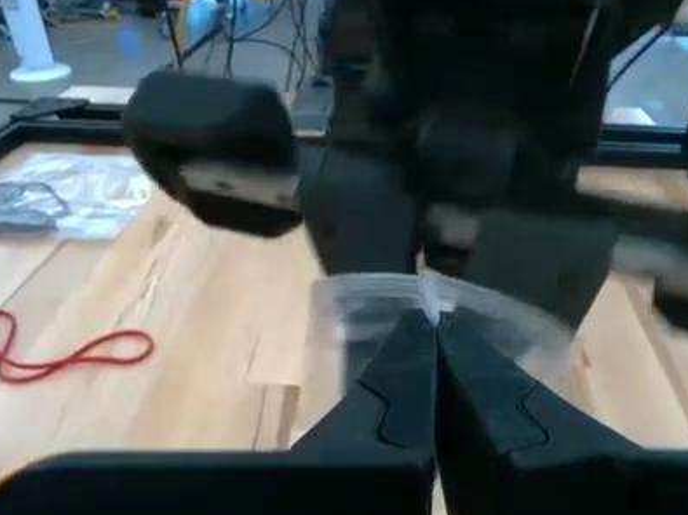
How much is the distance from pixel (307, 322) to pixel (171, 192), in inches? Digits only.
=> 8.7
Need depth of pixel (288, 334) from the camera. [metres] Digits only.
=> 0.377
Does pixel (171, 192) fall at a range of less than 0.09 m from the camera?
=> No
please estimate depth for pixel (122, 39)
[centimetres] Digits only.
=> 392.1
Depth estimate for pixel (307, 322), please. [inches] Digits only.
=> 15.2
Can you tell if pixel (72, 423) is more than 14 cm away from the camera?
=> Yes
